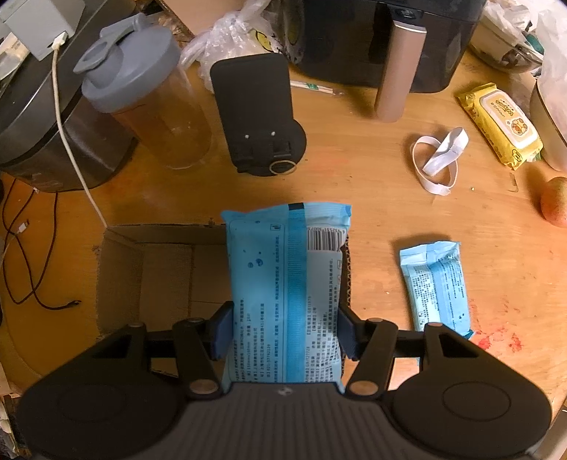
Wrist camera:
What's the as-the-crow-flies distance from the point at x=153, y=170 to the light-blue plastic wipes packet at pixel x=286, y=288 in centimeters?
28.2 cm

Is the open brown cardboard box at pixel x=152, y=274 more than 20 cm from where the picture was taken?
yes

Depth estimate for the point at x=286, y=244, please. Report lengths in centimeters.
13.1 cm

How far is the light-blue plastic wipes packet at pixel x=286, y=288 from me, looking through this camera in centimeters?
12.4 cm

Determine whether the point at x=93, y=190 is located at a distance greater than 24 cm from the camera.
yes

Compute the depth of the point at x=164, y=260 in camera coordinates. Report lengths in centimeters.
28.6 cm

